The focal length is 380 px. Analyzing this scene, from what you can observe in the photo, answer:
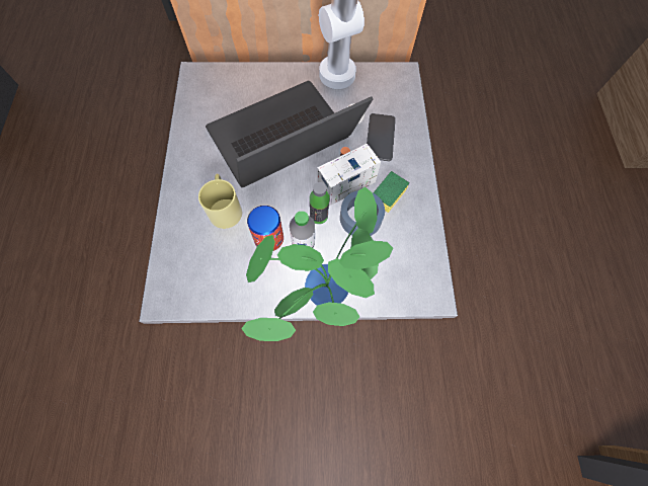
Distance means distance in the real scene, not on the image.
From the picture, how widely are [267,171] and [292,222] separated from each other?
20.3cm

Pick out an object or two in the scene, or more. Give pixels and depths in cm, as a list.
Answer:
- can (265, 225): 84.0 cm
- box (349, 173): 91.2 cm
- bottle (302, 229): 83.1 cm

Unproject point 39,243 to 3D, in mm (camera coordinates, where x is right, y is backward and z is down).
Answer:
(-1419, -1912, 3)

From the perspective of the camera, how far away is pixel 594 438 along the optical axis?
1.631 m

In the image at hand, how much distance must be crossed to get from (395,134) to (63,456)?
179.5 centimetres

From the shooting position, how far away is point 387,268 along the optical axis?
0.924m

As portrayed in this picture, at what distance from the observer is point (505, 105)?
2.316m

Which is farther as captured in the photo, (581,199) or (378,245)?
(581,199)

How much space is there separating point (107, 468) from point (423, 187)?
5.399ft

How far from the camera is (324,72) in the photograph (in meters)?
1.113

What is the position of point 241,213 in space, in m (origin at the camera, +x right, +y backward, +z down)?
(-0.207, -0.962, -0.075)

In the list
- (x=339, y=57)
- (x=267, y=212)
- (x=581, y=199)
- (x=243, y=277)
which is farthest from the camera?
(x=581, y=199)

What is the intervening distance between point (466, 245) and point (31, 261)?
2163 millimetres

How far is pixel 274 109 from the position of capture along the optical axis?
1.086m

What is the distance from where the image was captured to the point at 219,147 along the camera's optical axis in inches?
40.66

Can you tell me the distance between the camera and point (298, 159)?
101.7 cm

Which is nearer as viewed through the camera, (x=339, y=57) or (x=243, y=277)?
(x=243, y=277)

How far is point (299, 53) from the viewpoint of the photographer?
129.0 centimetres
